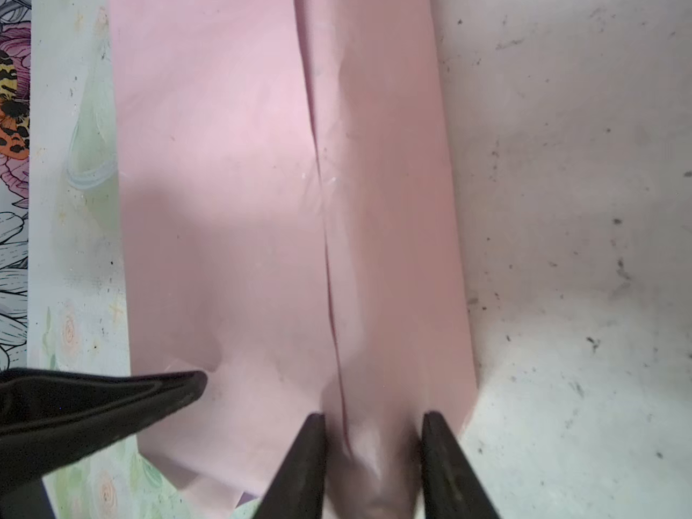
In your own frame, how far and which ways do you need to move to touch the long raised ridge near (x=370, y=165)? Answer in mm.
It's 0 mm to the right, 57 mm up and 34 mm forward.
